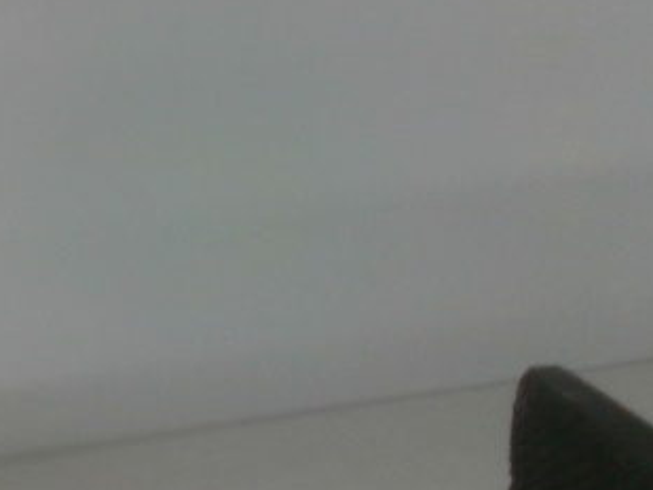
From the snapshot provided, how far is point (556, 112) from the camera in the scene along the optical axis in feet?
2.017

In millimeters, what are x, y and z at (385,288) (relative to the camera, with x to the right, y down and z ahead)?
(39, 29, 651)

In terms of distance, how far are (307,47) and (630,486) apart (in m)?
0.459

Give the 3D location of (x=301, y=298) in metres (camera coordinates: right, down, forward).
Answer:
(-0.017, 0.035, 0.633)

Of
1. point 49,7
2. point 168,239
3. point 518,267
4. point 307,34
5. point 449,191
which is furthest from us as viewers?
point 518,267

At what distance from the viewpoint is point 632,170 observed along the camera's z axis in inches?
26.02

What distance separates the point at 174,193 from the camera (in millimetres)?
557

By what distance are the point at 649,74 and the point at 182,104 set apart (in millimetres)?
293

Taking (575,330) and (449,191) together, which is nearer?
(449,191)

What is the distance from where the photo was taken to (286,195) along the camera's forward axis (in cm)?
58.4

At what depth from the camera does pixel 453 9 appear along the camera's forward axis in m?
0.551

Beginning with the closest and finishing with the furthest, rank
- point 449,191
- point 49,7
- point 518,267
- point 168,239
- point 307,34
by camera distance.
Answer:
point 49,7 < point 307,34 < point 168,239 < point 449,191 < point 518,267

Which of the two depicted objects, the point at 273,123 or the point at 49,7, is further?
the point at 273,123

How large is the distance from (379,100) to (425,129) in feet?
0.129

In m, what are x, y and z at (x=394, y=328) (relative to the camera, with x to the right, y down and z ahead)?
(0.045, 0.057, 0.674)

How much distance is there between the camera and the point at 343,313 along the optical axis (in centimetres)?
65.2

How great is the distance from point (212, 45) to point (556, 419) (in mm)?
432

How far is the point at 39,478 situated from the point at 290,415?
0.181 m

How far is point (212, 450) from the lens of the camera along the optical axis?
66.2 centimetres

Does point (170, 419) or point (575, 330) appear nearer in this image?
point (170, 419)

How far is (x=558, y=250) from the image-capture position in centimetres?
68.0

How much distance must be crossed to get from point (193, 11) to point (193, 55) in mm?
25

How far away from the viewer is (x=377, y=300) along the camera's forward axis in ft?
2.150
